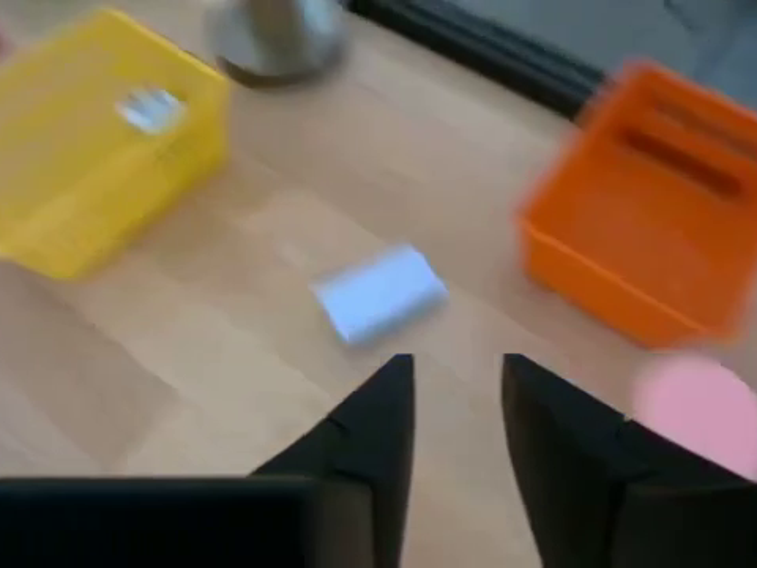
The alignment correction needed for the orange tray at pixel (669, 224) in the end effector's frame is 6.0 inches to the right and 0.8 inches down.
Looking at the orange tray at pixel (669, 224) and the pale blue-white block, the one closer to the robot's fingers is the pale blue-white block.
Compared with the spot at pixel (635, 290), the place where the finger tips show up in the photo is lower.
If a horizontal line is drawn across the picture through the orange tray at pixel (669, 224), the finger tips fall below it.
